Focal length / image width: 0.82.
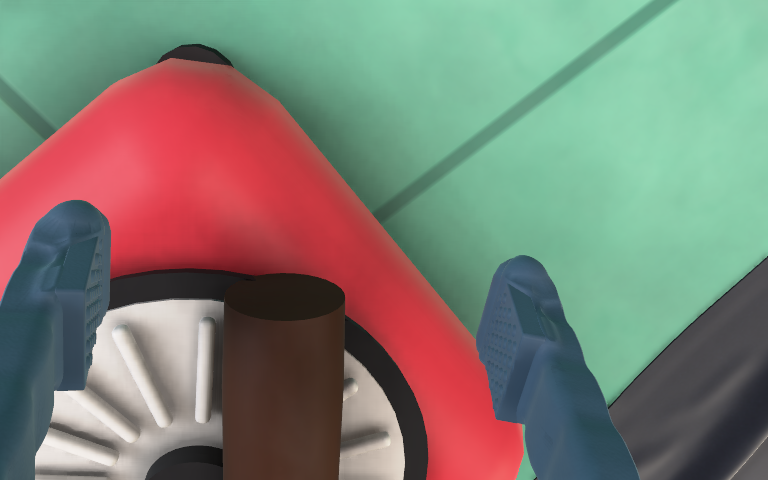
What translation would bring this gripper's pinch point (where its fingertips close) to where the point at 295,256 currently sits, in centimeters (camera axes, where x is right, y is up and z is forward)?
(-0.8, 0.7, 3.6)

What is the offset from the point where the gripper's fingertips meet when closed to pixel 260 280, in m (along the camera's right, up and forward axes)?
(-0.018, -0.001, 0.025)

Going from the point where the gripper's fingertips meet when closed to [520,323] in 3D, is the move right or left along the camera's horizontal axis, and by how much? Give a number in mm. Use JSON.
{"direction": "right", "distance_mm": 54}

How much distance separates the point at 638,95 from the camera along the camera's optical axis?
289 mm

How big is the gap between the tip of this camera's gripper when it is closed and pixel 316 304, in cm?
1.3

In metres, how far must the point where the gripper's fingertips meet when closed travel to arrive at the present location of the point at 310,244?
0.04

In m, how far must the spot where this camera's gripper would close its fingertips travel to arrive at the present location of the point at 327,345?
0.02

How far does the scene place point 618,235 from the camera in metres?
0.32

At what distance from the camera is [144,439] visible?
219 millimetres

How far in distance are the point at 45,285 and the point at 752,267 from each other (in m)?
0.33

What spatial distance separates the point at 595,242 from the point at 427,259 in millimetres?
85

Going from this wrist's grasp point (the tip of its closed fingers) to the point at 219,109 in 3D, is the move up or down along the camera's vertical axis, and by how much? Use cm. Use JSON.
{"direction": "up", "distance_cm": 5.4}

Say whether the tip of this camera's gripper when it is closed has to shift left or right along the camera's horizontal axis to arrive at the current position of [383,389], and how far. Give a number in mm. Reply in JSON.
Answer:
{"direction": "right", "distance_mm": 21}

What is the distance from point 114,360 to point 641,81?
0.807 ft

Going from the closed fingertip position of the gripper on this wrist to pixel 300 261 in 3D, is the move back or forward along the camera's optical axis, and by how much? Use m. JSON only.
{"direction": "forward", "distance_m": 0.037}

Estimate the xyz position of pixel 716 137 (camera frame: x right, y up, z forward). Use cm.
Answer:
(15.8, 4.9, 30.1)

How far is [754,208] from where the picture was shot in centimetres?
31.9

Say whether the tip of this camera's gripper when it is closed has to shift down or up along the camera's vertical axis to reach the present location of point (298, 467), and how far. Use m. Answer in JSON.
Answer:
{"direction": "down", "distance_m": 0.056}

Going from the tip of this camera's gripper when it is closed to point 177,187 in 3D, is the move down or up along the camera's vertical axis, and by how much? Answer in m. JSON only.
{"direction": "up", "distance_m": 0.028}

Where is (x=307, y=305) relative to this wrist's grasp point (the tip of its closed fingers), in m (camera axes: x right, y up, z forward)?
(-0.001, -0.007, 0.010)
